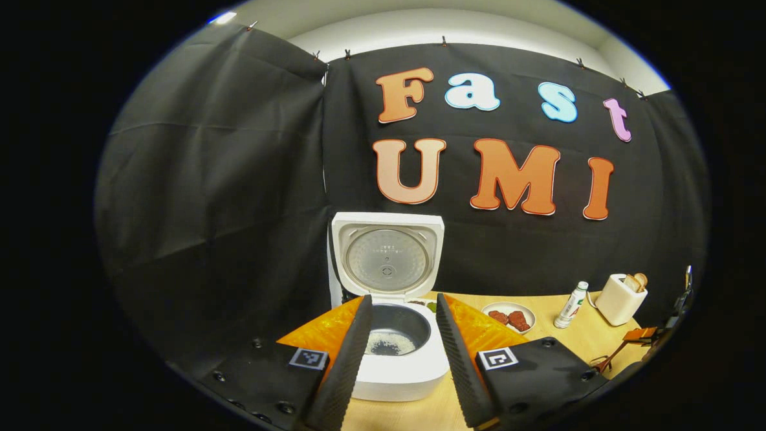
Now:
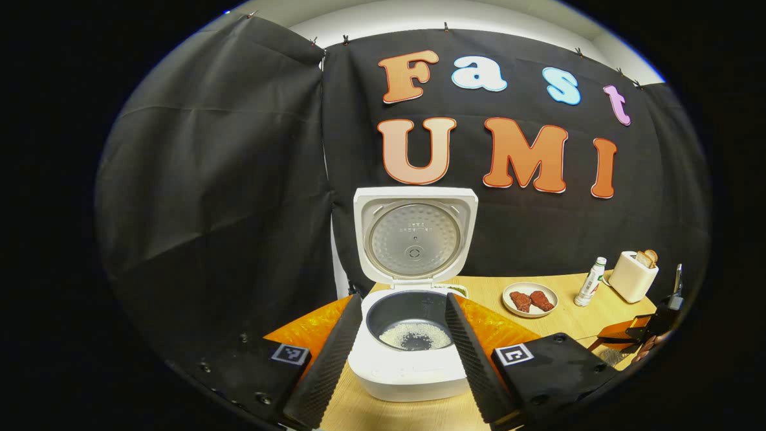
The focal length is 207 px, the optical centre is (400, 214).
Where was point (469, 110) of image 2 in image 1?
[460, 130]
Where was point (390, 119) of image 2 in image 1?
[384, 139]
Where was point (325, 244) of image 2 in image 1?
[321, 254]
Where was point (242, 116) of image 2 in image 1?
[245, 134]
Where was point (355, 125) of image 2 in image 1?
[352, 142]
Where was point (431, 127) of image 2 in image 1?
[422, 148]
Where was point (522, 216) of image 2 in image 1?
[508, 237]
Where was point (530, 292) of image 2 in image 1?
[509, 312]
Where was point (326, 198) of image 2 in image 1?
[323, 212]
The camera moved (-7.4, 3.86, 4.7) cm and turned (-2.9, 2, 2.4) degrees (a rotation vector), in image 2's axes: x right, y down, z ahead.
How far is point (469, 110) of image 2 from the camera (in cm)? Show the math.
In image 1: (460, 130)
Lens distortion: too large to triangulate
Depth ≈ 69.8 cm
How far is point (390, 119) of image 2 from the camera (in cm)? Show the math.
In image 1: (384, 139)
Lens distortion: too large to triangulate
Depth ≈ 83.1 cm
